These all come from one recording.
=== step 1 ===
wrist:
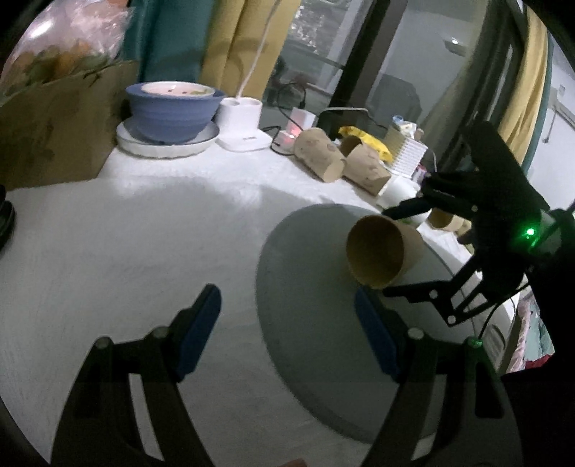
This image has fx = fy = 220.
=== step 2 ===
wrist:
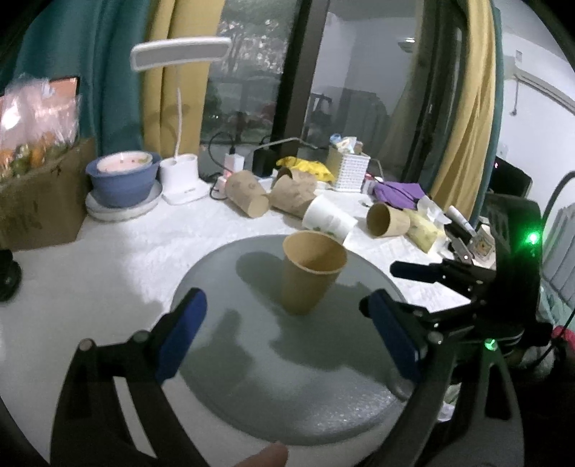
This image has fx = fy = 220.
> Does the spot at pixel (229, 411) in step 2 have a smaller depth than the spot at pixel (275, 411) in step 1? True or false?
false
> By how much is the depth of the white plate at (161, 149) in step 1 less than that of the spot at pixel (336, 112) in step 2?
0.458 m
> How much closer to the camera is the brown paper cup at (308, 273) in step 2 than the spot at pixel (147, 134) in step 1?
0.050 m
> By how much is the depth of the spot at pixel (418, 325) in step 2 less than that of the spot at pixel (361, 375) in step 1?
0.061 m
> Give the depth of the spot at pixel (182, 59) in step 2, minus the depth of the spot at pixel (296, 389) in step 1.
0.104 m
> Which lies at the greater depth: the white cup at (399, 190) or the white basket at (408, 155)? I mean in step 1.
the white basket
